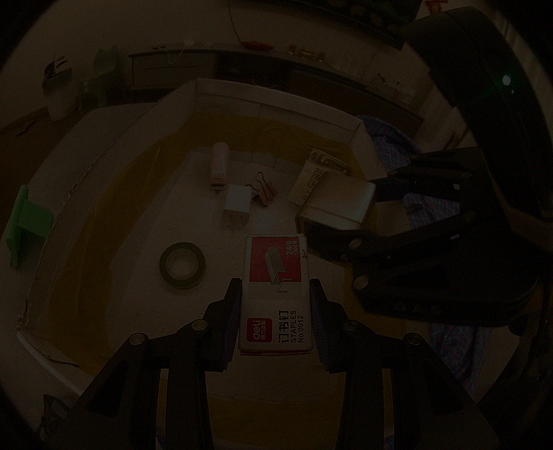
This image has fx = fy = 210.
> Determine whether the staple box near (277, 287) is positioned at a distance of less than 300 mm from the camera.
Yes.
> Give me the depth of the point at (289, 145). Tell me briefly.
The camera is 279 mm from the point at (289, 145).
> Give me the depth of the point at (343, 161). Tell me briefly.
Roughly 268 mm from the viewpoint.
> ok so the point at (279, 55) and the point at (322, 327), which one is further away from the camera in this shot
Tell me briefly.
The point at (279, 55) is further.
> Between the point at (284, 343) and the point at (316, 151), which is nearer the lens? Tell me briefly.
The point at (284, 343) is nearer the lens.
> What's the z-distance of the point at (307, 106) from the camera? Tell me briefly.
Looks like 228 mm.
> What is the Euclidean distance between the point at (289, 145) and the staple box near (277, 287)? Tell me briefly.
They're about 224 mm apart.
